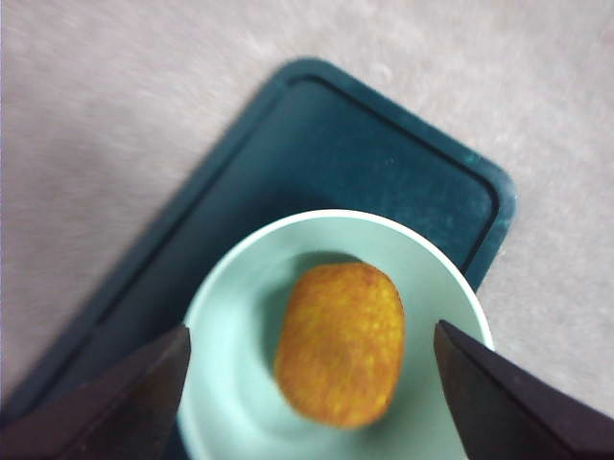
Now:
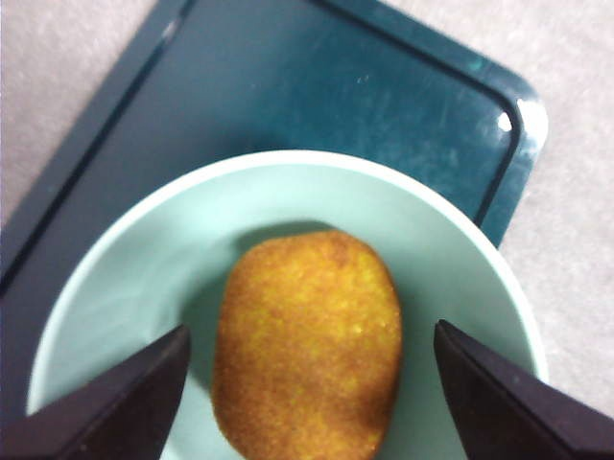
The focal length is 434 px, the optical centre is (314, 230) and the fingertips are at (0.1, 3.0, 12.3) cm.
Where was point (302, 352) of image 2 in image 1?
[340, 336]
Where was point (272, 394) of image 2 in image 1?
[318, 363]
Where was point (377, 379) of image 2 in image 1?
[387, 358]
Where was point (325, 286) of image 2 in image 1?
[357, 296]
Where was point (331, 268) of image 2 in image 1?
[362, 286]
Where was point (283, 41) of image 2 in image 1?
[335, 133]
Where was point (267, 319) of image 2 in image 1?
[319, 313]
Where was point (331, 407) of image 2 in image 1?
[355, 374]
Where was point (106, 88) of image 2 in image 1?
[212, 153]
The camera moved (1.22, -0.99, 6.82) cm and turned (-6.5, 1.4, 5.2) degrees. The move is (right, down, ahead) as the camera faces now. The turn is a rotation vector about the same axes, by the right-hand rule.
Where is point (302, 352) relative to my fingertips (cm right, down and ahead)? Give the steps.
Same point in image 1: (340, 336)
Lens distortion: small
With the camera's turn undone = (340, 336) rotated by (6.5, -1.4, -5.2) degrees = (336, 283)
Parallax in y = 283 - 352 = -69 px
Pixels from centre = 283 - 230 = 53 px
Depth = (focal length · move down - pixels from centre · move ahead) / parallax = (434 · (-0.99) - 53 · 6.82) / (-69) = (-429.66 - 361.46) / (-69) = -791.12 / (-69) = 11.5 cm
Right of the camera = (x - centre x) · depth / focal length = (302 - 314) · 11.5 / 434 = -0.3 cm
Down from the camera = (y - centre y) · depth / focal length = (352 - 230) · 11.5 / 434 = 3.2 cm
From the fingertips = (right, down, depth) - fingertips = (-0.3, 3.2, 11.5) - (0.1, 3.0, 12.3) = (-0.4, 0.2, -0.8) cm
Between the fingers? yes
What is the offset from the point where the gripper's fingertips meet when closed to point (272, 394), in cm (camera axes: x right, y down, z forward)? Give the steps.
Same point in image 1: (318, 363)
Lens distortion: small
With the camera's turn undone = (318, 363) rotated by (6.5, -1.4, -5.2) degrees = (317, 310)
Parallax in y = 310 - 394 = -84 px
Pixels from centre = 310 - 230 = 80 px
Depth = (focal length · move down - pixels from centre · move ahead) / parallax = (434 · (-0.99) - 80 · 6.82) / (-84) = (-429.66 - 545.6) / (-84) = -975.26 / (-84) = 11.6 cm
Right of the camera = (x - centre x) · depth / focal length = (272 - 314) · 11.6 / 434 = -1.1 cm
Down from the camera = (y - centre y) · depth / focal length = (394 - 230) · 11.6 / 434 = 4.4 cm
From the fingertips = (right, down, depth) - fingertips = (-1.1, 4.4, 11.6) - (0.1, 3.0, 12.3) = (-1.2, 1.4, -0.7) cm
Between the fingers? maybe
